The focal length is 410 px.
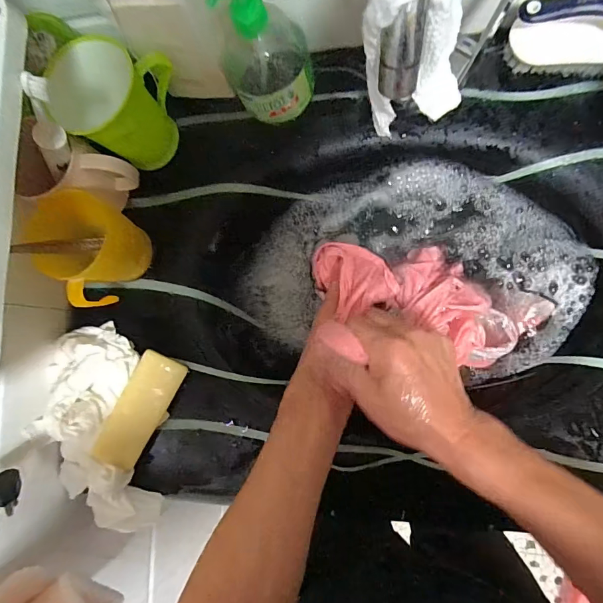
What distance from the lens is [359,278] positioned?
1.325 feet

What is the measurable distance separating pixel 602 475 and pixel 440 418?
0.698 feet

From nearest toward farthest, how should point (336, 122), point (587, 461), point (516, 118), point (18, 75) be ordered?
point (18, 75)
point (587, 461)
point (516, 118)
point (336, 122)

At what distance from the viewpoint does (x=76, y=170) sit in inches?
16.14

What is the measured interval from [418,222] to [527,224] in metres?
0.116

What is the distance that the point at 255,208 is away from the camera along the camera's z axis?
1.699 feet

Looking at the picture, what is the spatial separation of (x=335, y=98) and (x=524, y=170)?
0.223 m

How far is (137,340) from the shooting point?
1.580 ft

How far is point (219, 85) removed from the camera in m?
0.453

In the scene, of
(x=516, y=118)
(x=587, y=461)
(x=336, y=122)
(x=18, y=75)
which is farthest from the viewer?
(x=336, y=122)

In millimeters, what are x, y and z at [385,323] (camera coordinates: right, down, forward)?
(69, 18, 338)

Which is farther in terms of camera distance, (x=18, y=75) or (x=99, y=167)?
(x=99, y=167)

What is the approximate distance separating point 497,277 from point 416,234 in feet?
0.333

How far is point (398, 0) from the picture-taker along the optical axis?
206mm

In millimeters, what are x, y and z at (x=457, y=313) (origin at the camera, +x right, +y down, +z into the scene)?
(157, 13, 416)

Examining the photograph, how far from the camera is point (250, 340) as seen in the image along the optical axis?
1.651 ft

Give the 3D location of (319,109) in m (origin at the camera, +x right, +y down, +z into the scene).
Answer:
(0.021, -0.223, 0.480)

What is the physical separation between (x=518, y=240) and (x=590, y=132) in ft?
0.403

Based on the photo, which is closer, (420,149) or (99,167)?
(99,167)

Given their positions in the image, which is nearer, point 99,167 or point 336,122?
point 99,167

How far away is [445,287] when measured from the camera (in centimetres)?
43.2

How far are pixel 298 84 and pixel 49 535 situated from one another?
0.564m

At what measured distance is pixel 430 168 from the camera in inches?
18.45
